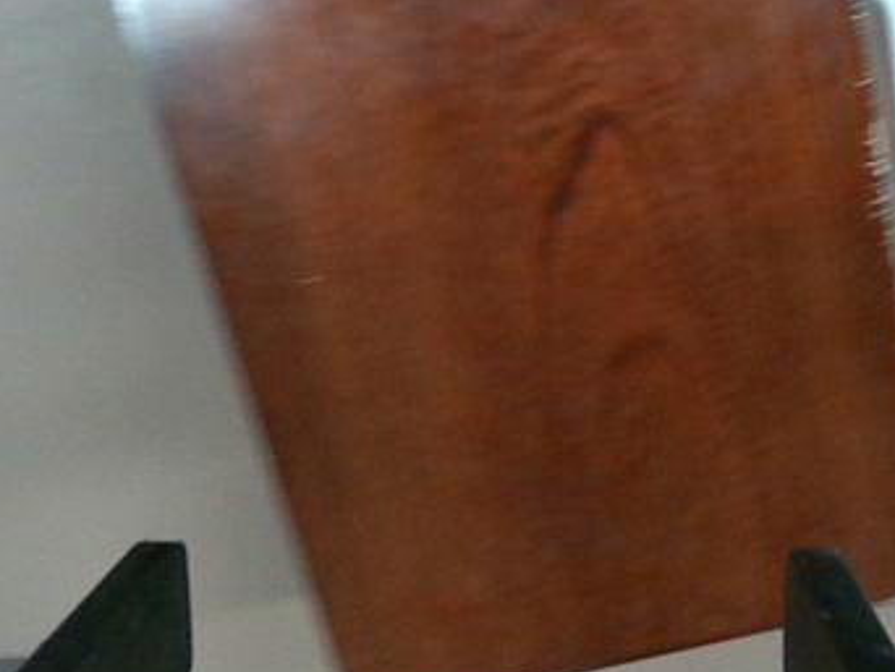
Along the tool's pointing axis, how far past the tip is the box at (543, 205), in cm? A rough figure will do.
22
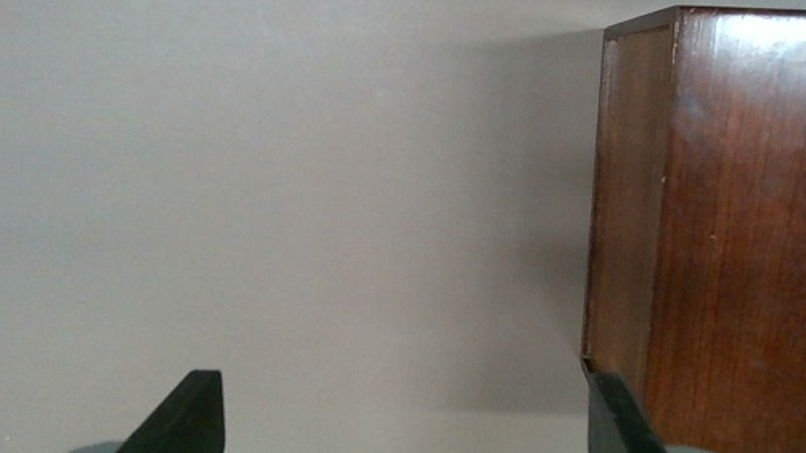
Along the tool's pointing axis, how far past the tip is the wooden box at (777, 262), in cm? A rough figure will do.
26
